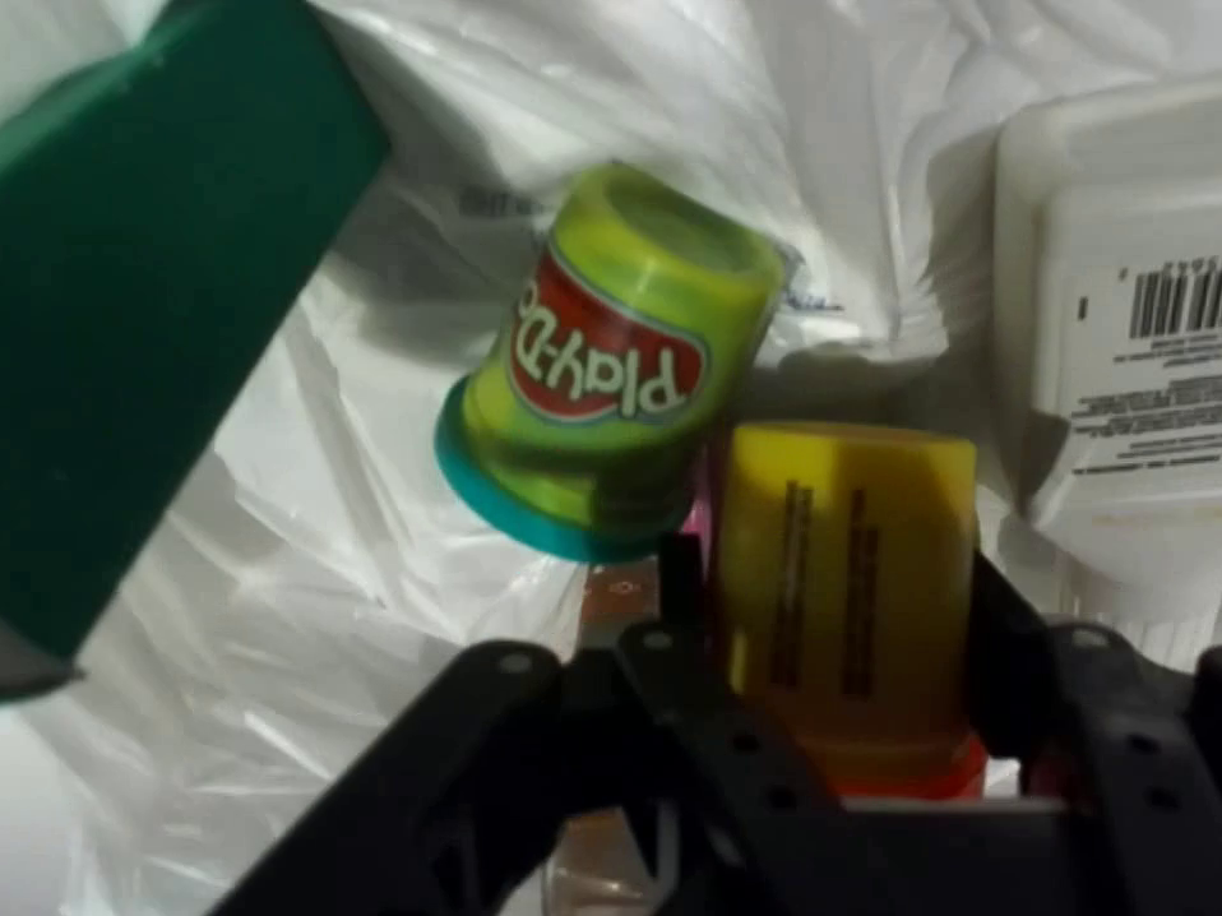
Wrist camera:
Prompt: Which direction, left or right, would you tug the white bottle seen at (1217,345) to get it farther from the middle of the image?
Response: right

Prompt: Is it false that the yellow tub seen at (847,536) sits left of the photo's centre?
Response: yes

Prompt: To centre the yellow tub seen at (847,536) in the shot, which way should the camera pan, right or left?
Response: right

